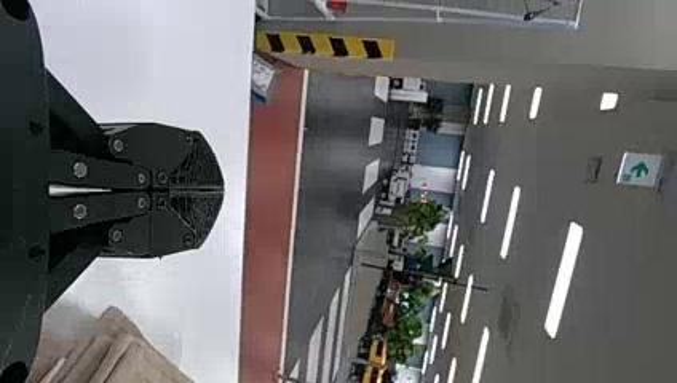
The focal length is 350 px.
The estimated depth of the spot at pixel <281, 288> from the camera is 10.7 feet.
The real-world distance between the spot at pixel <281, 288> and the spot at pixel <497, 45> is approximately 8.6 feet.
From the camera's viewpoint, the closer of the spot at pixel <518, 345> and the spot at pixel <497, 45> is the spot at pixel <497, 45>.
The distance between the lens and the spot at pixel <281, 131> is 8.7 feet.
Given the spot at pixel <470, 294> and the spot at pixel <444, 153>, the farther one from the lens is the spot at pixel <444, 153>.
As the crow flies, the spot at pixel <470, 294> to the spot at pixel <518, 345> is 11.0 feet.
From the spot at pixel <289, 321> to the spot at pixel <281, 131> it is 6.7 feet.
The spot at pixel <289, 321> lies at roughly 11.7 feet from the camera.
